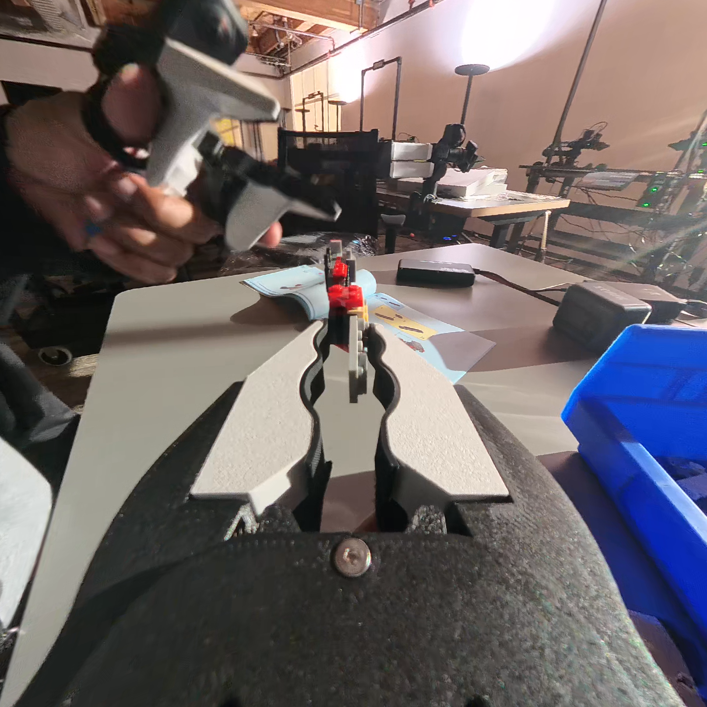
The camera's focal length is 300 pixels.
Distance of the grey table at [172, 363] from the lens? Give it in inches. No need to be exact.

Looks like 12 inches.

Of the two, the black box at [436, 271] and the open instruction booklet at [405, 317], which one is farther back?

The black box is the more distant one.

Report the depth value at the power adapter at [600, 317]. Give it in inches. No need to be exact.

13 inches or so.

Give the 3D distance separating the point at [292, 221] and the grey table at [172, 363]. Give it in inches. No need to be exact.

They're about 50 inches apart.

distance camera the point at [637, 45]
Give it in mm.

Its depth is about 2414 millimeters.

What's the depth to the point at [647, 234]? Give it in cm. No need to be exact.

225 centimeters from the camera.

